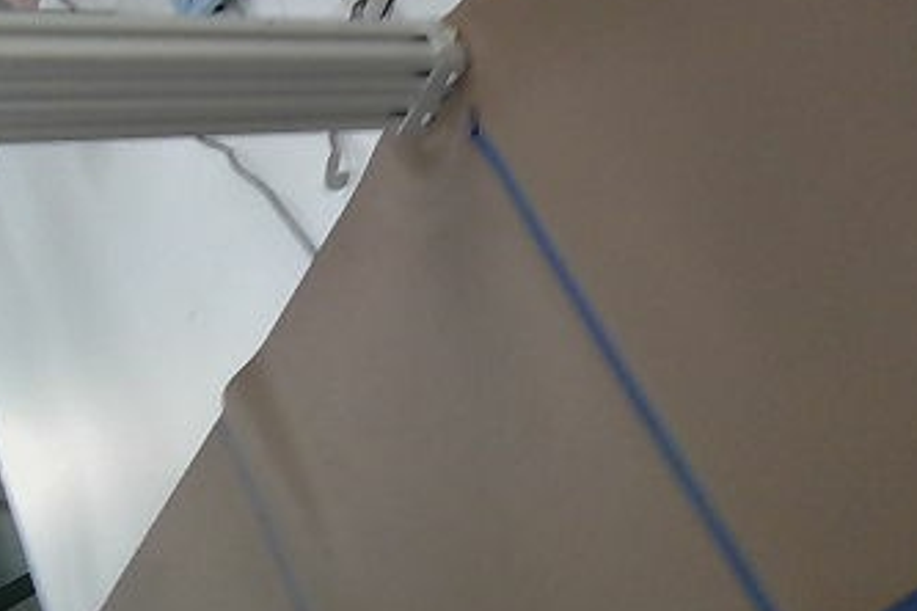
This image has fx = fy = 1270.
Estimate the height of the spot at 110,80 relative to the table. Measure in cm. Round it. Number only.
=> 19
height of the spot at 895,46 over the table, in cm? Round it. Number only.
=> 0
